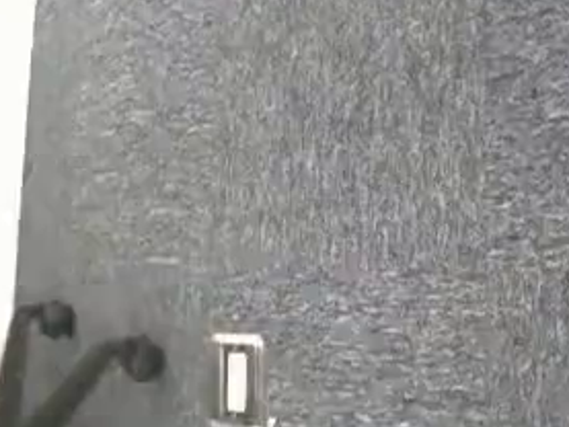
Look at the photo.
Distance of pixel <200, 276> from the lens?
About 108.6 cm

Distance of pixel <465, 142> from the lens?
About 75.3 cm

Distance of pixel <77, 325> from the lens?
About 136.1 cm

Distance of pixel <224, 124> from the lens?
About 108.3 cm

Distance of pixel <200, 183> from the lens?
About 111.1 cm

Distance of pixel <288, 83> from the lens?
About 98.1 cm

